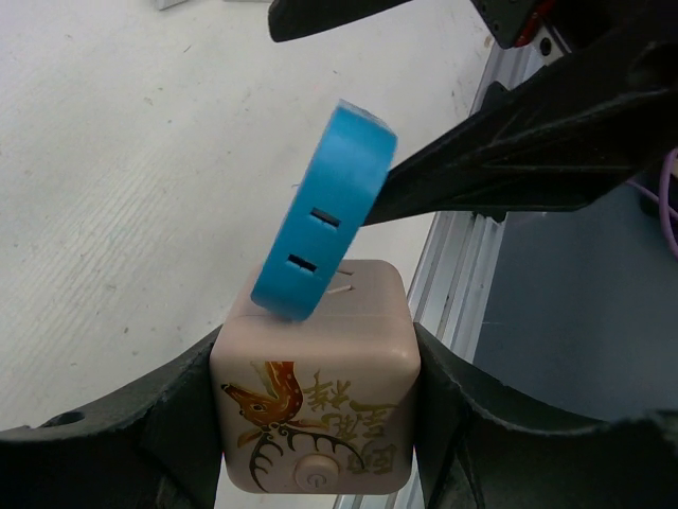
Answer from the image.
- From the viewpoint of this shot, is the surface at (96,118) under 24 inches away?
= yes
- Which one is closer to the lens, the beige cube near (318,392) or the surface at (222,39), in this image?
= beige cube near (318,392)
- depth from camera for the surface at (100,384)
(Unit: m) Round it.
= 0.25
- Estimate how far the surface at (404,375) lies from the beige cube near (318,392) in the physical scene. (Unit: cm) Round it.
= 2
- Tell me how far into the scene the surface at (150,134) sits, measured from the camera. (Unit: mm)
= 303
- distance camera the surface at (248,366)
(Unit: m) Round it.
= 0.11
